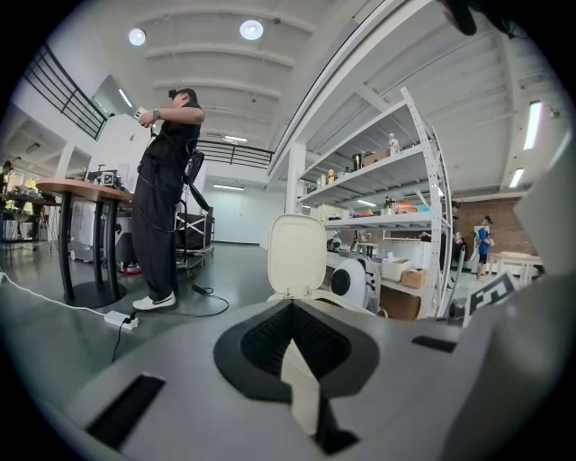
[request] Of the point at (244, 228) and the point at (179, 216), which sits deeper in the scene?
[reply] Comparing the point at (244, 228) with the point at (179, 216), the object at greater depth is the point at (244, 228).
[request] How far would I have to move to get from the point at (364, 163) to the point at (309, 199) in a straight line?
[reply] Straight-line distance, the point at (364, 163) to the point at (309, 199): 0.96 m.
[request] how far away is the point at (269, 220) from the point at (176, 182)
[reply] The distance from the point at (176, 182) to the point at (269, 220) is 4.14 m.
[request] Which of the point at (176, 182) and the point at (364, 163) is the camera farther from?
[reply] Of the point at (176, 182) and the point at (364, 163), the one farther from the camera is the point at (364, 163).
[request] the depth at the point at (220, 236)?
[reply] The point at (220, 236) is at a depth of 4.26 m.
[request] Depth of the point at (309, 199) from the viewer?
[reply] The estimated depth of the point at (309, 199) from the camera is 1.88 m.
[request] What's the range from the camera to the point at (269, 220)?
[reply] The picture puts the point at (269, 220) at a depth of 4.85 m.
